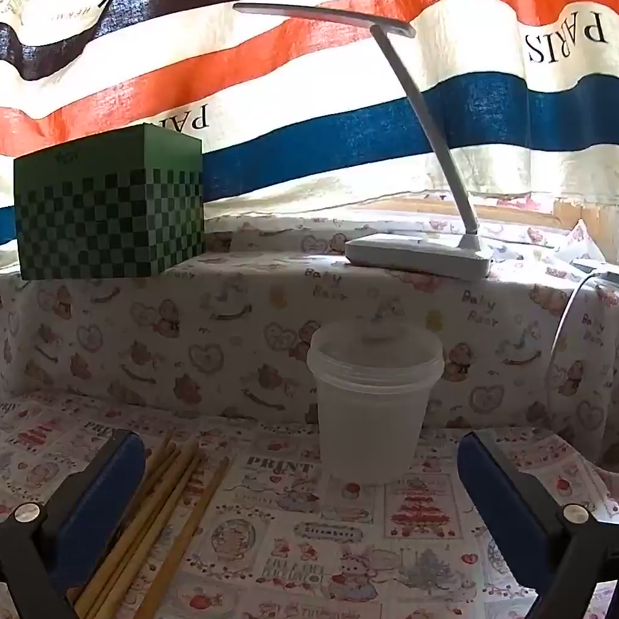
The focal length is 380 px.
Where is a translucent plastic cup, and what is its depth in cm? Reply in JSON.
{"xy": [375, 373], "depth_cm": 22.5}
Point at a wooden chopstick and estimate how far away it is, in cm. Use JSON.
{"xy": [140, 617], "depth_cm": 14.0}
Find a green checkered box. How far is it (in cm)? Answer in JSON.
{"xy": [113, 204], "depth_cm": 28.2}
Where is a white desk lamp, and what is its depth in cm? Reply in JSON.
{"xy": [440, 254], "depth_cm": 28.9}
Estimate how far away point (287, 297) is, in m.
0.313
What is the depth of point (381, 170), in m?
0.375
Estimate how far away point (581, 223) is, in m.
0.351
